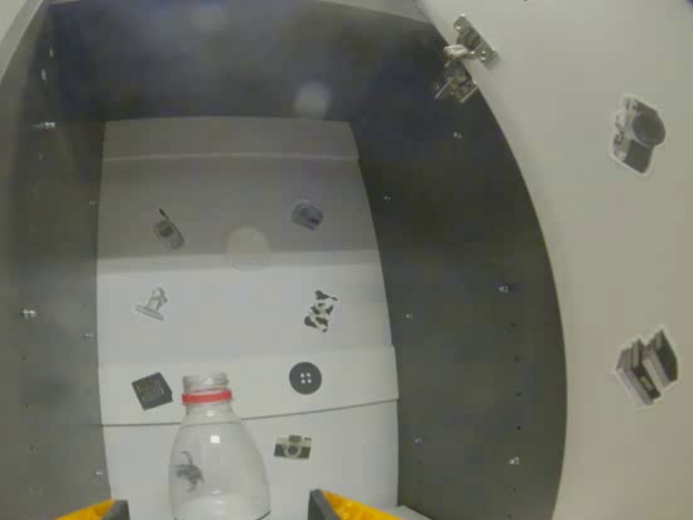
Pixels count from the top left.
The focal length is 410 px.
Question: Compute the depth of the spot at pixel (410, 213) in camera coordinates. [cm] No need to be exact. Just the number.
Answer: 48

Question: The spot at pixel (277, 484) or the spot at pixel (38, 360), which one's closer?
Answer: spot at pixel (38, 360)

Question: The spot at pixel (261, 432) is how far from the camera? [cm] No need to be exact. Just the number.
Answer: 41

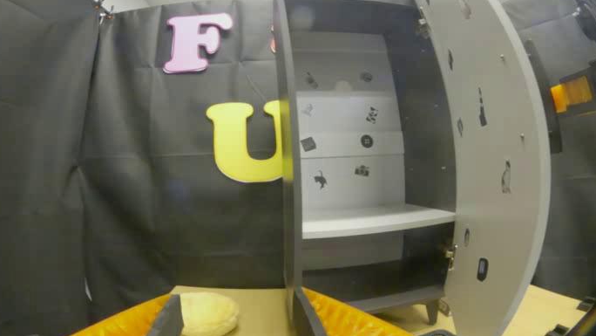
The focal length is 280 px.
Question: Compute the depth of the spot at pixel (200, 137) in camera coordinates. [cm] No need to be exact. Just the number.
Answer: 93

Question: The spot at pixel (368, 24) or the spot at pixel (279, 0), which one's closer?
Answer: spot at pixel (279, 0)

Question: The spot at pixel (449, 209) is how far from the camera? [cm] No need to be exact. Just the number.
Answer: 60

